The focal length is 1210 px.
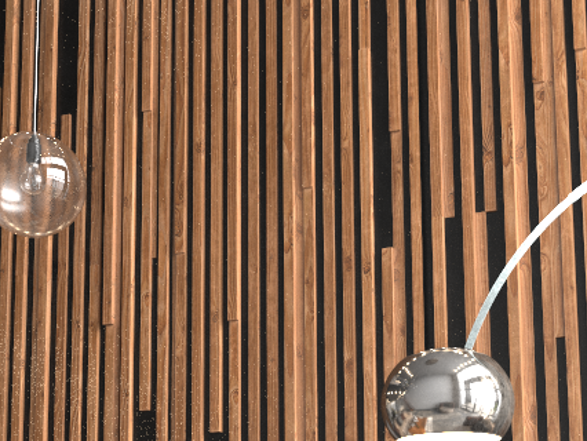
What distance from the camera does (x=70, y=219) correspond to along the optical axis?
9.45 ft

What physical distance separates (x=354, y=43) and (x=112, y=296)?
4.82ft

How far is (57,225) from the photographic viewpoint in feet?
9.37

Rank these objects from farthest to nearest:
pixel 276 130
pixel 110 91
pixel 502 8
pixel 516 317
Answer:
1. pixel 110 91
2. pixel 276 130
3. pixel 502 8
4. pixel 516 317

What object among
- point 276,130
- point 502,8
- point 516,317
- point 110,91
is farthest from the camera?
point 110,91

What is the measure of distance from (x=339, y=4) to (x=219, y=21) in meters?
0.56

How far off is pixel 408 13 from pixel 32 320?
209cm

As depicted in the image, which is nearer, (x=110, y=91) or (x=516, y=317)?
(x=516, y=317)

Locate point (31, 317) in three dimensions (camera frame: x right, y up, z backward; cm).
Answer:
(-115, -44, -546)

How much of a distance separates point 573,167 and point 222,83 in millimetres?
1609

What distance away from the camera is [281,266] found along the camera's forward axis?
4.99 metres

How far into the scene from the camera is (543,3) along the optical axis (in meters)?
4.81

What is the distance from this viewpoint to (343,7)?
5195 mm

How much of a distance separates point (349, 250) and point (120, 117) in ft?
4.28

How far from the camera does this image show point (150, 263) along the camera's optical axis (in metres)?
5.26

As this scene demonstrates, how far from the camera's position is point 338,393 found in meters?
4.71

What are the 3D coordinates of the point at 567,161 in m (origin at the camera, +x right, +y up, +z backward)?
(1.03, 0.22, -4.56)

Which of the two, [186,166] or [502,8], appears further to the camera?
[186,166]

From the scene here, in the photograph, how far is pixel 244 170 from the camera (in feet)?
17.1

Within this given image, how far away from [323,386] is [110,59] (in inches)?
71.8

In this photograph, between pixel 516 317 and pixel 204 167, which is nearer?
pixel 516 317

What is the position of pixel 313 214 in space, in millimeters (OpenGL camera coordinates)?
(83, 21, -4976)

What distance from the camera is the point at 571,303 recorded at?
4.39 meters
